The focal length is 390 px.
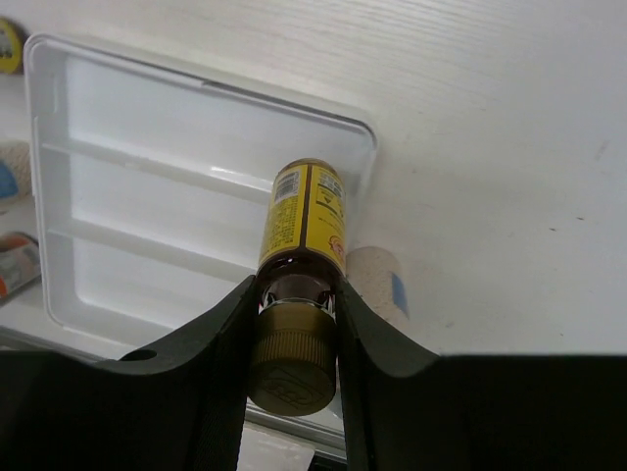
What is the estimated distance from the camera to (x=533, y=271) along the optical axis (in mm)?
339

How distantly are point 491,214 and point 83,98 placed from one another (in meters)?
0.361

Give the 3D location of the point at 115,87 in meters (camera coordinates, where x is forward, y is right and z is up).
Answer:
(0.317, -0.166, 0.128)

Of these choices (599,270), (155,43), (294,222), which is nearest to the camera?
(294,222)

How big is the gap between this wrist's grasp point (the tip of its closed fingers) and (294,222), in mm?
27

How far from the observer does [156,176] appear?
34.4 centimetres

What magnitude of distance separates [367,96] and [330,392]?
247mm

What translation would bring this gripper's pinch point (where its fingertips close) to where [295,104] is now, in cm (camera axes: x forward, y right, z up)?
(12.2, -0.7, 11.3)

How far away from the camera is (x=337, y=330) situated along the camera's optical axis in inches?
4.99

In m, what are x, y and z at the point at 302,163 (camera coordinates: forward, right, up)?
(0.213, -0.006, 0.043)

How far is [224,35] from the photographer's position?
0.297 m

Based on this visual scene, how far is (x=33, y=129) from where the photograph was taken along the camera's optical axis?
0.302 metres

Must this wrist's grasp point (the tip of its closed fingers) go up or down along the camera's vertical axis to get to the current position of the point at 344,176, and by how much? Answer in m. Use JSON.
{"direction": "up", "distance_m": 0.071}

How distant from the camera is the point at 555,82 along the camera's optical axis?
0.279 m

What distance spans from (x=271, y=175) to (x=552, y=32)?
23.2 centimetres

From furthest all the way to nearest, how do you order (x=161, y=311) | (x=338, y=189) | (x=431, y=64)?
(x=161, y=311)
(x=431, y=64)
(x=338, y=189)

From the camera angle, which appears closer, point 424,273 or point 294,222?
point 294,222

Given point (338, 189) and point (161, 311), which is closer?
point (338, 189)

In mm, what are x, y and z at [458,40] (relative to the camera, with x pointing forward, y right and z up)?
(277, 106, 146)

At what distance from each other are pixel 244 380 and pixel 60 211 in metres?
0.328

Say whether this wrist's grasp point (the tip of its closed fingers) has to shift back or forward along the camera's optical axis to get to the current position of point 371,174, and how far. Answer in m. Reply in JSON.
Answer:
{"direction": "forward", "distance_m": 0.175}

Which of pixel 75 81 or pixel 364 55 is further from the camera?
pixel 75 81

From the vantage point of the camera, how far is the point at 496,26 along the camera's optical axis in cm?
27.1

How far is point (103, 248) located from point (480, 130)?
36.7 cm

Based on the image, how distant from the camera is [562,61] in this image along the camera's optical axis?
0.273 m

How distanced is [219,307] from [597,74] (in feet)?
1.037

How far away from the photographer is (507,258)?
33.8 cm
